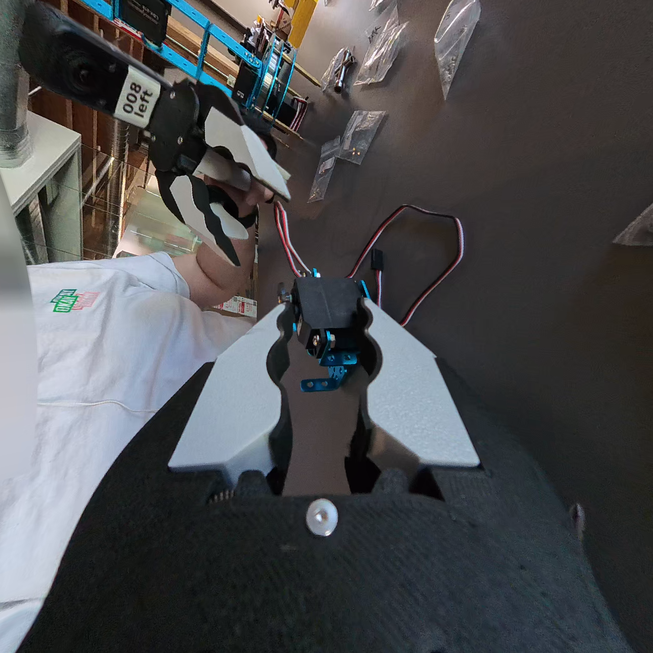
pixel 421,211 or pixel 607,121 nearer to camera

Pixel 607,121

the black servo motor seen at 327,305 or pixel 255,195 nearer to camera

The black servo motor seen at 327,305

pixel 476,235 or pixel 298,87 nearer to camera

Pixel 476,235

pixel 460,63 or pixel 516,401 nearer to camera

Pixel 516,401

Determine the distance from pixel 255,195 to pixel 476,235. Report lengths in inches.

Roughly 9.4 inches

